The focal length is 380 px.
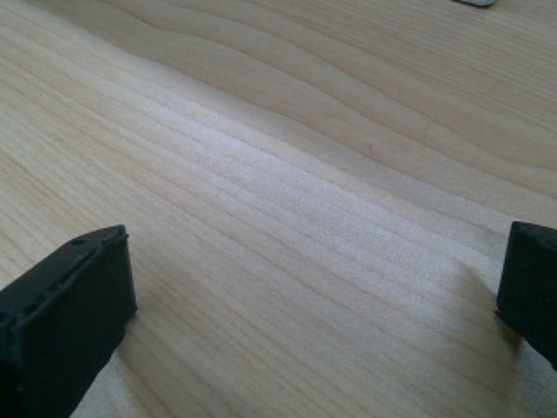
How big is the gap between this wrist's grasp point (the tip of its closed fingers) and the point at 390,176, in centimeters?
2.9

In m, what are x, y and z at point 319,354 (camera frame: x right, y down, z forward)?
(0.010, 0.036, 0.093)

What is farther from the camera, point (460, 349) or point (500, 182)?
point (500, 182)

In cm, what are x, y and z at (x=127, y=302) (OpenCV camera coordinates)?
(-3.2, 2.0, 8.1)

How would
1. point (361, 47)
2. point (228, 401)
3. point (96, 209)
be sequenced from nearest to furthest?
point (228, 401) → point (96, 209) → point (361, 47)

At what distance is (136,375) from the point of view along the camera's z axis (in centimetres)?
9.1

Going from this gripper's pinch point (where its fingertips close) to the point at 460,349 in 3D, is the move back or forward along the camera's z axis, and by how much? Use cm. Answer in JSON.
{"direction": "back", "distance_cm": 1.9}

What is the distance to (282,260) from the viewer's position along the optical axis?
0.10 metres

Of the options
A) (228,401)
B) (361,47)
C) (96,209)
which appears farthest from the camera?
(361,47)

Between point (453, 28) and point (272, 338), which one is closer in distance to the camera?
point (272, 338)

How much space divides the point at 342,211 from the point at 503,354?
0.05m

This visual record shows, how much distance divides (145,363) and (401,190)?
0.08m

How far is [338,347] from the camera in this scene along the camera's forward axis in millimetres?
93

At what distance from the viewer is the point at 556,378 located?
8.9 cm

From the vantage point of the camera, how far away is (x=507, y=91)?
0.431ft

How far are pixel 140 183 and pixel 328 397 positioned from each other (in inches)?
3.13

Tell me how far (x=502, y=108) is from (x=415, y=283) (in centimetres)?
7.3

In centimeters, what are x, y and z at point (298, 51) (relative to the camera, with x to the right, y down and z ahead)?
(0.8, -5.9, 14.1)

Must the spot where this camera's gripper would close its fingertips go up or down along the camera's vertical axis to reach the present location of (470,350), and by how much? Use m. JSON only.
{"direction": "down", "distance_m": 0.029}

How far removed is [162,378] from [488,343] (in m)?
0.08

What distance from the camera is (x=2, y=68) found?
138mm

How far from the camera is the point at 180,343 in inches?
3.70

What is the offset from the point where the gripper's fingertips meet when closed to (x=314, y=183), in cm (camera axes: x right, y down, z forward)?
(0.1, -1.4, 0.3)

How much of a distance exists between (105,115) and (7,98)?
3.6 centimetres

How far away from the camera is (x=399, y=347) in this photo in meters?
0.09

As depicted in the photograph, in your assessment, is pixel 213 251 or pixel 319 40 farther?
pixel 319 40

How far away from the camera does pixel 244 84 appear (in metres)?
0.13
